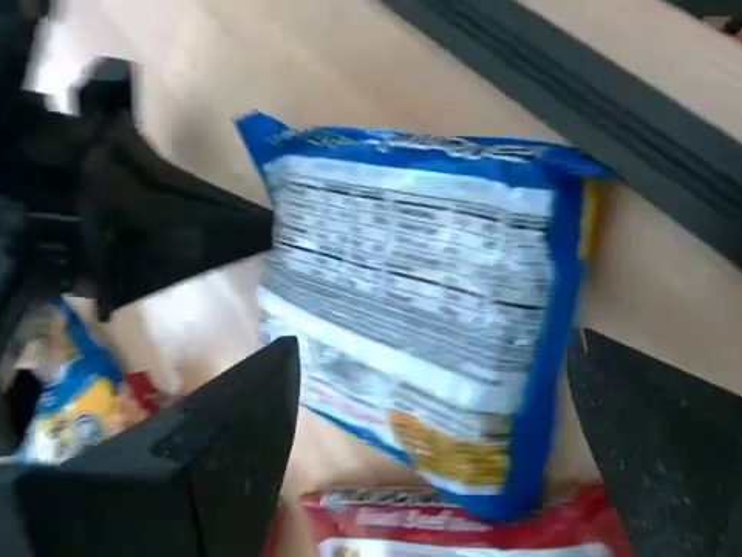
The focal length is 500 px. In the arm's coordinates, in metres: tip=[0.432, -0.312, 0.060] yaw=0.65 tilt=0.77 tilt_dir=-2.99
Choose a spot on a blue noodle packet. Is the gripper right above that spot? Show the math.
Blue noodle packet: at (421, 280)
Going straight down, the gripper lands at: (495, 347)
Gap right in the image ~ -0.023 m
Gap up in the image ~ 0.018 m
Image right, in the arm's axes = (cos(yaw), sin(yaw)) = (cos(0.65), sin(0.65)) = (0.796, 0.605)
Image up, in the arm's axes = (-sin(yaw), cos(yaw)) = (-0.605, 0.796)
Move = gap right * image right + gap up * image up = -0.023 * (0.796, 0.605) + 0.018 * (-0.605, 0.796) = (-0.029, 0.000) m
New position = tip + move = (0.432, -0.312) + (-0.029, 0.000) = (0.403, -0.312) m
Length of the move = sqrt((-0.029)**2 + 0.000**2) = 0.029 m
Lined up (within 0.02 m)? 0.029 >= 0.02, so no
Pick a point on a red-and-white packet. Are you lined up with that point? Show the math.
Red-and-white packet: at (373, 523)
Going straight down, the gripper lands at: (495, 347)
Gap right in the image ~ -0.050 m
Gap up in the image ~ -0.067 m
Image right, in the arm's axes = (cos(yaw), sin(yaw)) = (cos(0.65), sin(0.65)) = (0.796, 0.605)
Image up, in the arm's axes = (-sin(yaw), cos(yaw)) = (-0.605, 0.796)
Move = gap right * image right + gap up * image up = -0.050 * (0.796, 0.605) + (-0.067) * (-0.605, 0.796) = (0.001, -0.084) m
New position = tip + move = (0.432, -0.312) + (0.001, -0.084) = (0.433, -0.396) m
Length of the move = sqrt(0.001**2 + (-0.084)**2) = 0.084 m
Lined up (within 0.02 m)? 0.084 >= 0.02, so no
